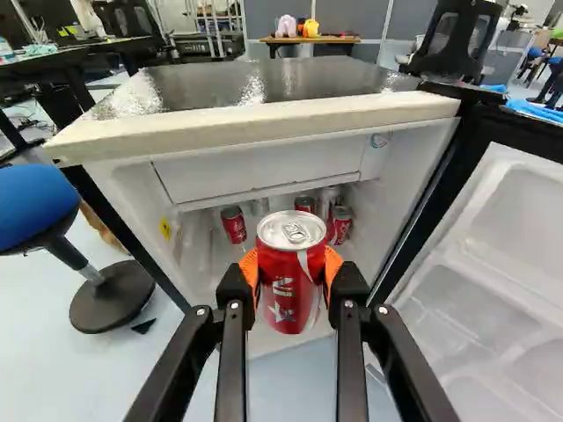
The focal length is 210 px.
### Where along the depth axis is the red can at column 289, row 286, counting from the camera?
16.6 cm

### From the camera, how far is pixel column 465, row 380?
36.1 cm

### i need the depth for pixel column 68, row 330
80.2 cm

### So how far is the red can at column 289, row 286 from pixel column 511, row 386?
41.1 cm

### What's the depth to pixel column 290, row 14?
238.3 cm

